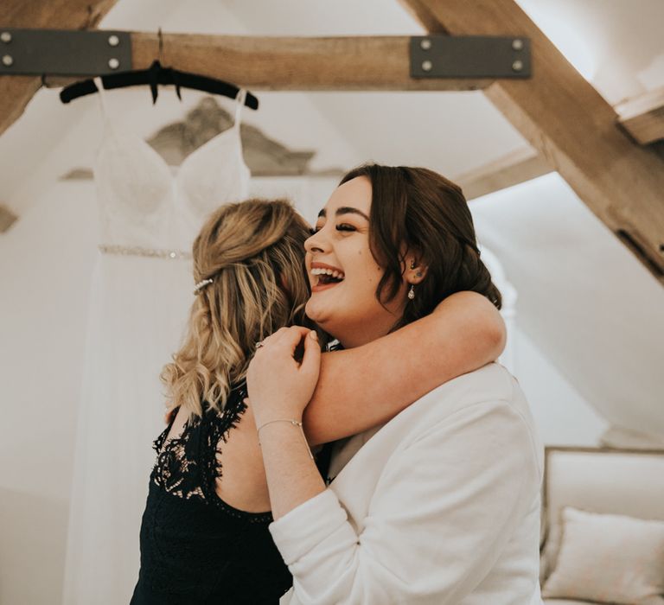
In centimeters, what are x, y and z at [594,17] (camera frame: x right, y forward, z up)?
(72, 189, 78)

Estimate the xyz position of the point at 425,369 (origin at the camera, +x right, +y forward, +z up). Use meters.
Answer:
(0.14, 1.03, -0.10)

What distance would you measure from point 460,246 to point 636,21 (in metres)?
1.04

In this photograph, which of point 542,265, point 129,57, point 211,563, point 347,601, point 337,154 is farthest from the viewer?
point 337,154

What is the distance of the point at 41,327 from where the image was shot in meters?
3.73

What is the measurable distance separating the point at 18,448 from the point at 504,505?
3415mm

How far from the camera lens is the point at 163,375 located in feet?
5.30

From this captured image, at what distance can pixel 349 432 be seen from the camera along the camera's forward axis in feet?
3.52

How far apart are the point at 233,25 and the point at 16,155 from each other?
4.35 feet

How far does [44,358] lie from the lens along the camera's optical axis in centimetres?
373

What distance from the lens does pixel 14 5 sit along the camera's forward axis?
5.60ft

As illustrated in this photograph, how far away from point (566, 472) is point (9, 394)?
2865 mm

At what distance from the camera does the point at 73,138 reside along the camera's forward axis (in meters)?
3.79

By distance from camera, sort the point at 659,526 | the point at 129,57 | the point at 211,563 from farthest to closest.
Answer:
the point at 659,526 → the point at 129,57 → the point at 211,563

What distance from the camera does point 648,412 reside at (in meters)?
3.65

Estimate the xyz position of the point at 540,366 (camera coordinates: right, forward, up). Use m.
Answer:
(1.29, 4.23, -0.40)

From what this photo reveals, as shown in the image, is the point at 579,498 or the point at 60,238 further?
the point at 60,238

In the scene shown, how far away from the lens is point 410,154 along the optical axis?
3438 millimetres

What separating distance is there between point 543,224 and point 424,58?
4.97 feet

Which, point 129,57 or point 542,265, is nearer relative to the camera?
point 129,57

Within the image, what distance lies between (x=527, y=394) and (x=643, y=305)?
146cm

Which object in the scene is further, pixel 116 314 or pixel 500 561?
pixel 116 314

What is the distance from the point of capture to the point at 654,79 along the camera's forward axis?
74.4 inches
